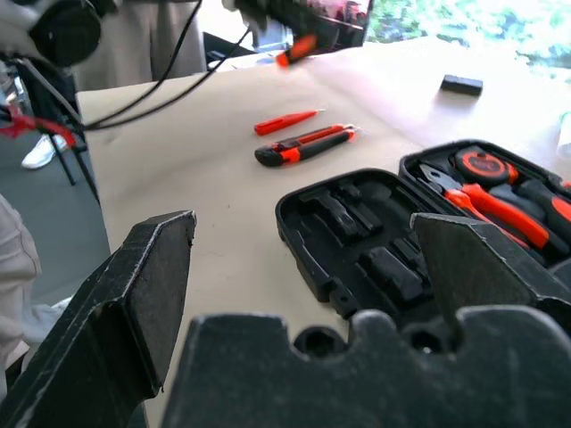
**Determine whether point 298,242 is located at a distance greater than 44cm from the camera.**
no

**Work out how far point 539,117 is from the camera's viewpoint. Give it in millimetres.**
around 520mm

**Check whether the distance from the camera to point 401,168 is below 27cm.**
no

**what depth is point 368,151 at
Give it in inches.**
around 17in

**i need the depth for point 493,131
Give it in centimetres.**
around 48cm

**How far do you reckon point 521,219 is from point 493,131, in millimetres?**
around 218mm

